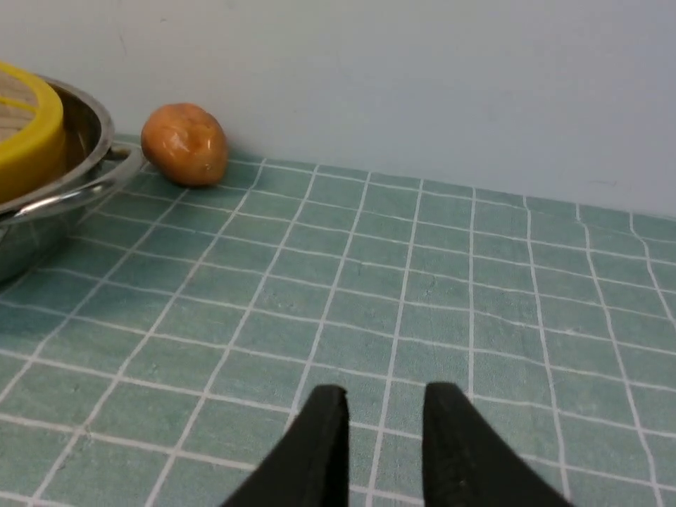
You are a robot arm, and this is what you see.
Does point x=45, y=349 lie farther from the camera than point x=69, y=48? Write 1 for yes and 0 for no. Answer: 0
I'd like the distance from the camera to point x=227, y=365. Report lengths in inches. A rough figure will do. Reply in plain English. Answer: 14 in or so.
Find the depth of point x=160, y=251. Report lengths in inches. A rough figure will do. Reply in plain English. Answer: It's 18 in away.
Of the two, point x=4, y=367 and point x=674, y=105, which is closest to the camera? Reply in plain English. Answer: Should be point x=4, y=367.
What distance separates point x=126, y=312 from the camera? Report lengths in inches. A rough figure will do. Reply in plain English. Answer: Approximately 15 in.
